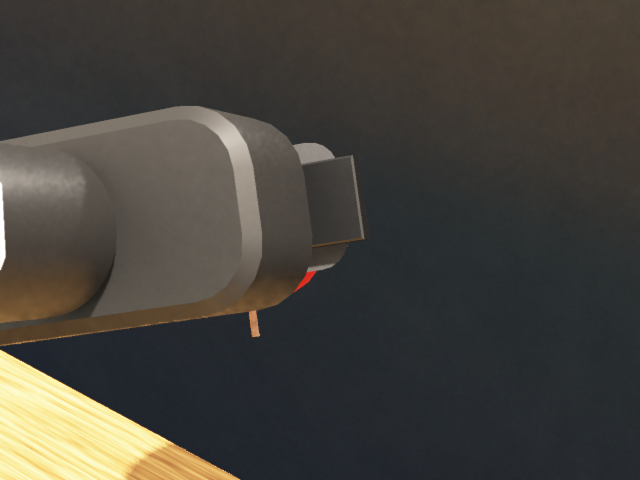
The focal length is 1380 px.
[INFO] distance between the surface at (156,126) and the surface at (301,134): 50.2 cm
[INFO] depth reading for the surface at (10,227): 28.4 cm
[INFO] straight-line distance the surface at (580,70) to the surface at (259,57): 21.8 cm
[INFO] measured depth of the surface at (335,400): 90.6 cm
[INFO] depth at the surface at (580,70): 68.3 cm
[INFO] viewer distance to the surface at (156,126): 32.7 cm
[INFO] the surface at (259,57) depth value: 82.4 cm
